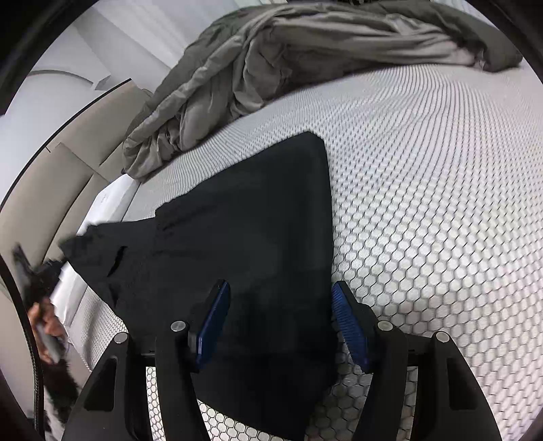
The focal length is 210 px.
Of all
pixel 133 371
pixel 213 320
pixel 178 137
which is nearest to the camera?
pixel 133 371

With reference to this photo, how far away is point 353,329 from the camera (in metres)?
0.079

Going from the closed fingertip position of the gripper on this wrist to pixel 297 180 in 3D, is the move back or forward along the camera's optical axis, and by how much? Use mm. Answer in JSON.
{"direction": "forward", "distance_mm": 78}

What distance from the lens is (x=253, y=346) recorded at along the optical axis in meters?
0.126

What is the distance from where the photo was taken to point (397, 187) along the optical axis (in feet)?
0.545

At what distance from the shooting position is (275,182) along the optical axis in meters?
0.215

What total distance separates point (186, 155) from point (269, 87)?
0.356 m

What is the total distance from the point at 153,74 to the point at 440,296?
241.0 centimetres

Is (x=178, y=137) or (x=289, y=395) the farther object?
(x=178, y=137)

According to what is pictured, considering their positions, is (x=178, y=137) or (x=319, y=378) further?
(x=178, y=137)

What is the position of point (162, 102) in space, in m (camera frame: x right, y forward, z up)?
(-0.369, 0.493, 0.411)

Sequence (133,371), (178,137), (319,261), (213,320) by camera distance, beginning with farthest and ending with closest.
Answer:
1. (178,137)
2. (319,261)
3. (213,320)
4. (133,371)

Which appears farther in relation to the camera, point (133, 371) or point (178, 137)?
point (178, 137)

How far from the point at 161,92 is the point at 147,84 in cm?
166.8

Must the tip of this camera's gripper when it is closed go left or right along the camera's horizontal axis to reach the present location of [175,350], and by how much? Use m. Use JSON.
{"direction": "left", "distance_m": 0.039}

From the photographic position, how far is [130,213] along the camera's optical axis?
64.8 centimetres

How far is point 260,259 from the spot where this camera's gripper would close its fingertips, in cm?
4.6

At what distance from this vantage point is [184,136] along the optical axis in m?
0.599

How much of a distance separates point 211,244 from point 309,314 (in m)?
0.127

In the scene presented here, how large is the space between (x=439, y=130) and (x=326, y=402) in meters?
0.299

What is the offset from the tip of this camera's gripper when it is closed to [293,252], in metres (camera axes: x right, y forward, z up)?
(0.010, 0.034, 0.020)

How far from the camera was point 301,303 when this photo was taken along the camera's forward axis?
0.445 ft

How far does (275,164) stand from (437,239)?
0.609 feet

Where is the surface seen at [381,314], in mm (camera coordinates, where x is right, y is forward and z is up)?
(67, 116, -53)

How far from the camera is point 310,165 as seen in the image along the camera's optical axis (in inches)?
8.42

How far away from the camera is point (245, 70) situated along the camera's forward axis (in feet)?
1.564

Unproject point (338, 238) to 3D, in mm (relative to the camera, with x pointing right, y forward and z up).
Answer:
(50, 168, -5)
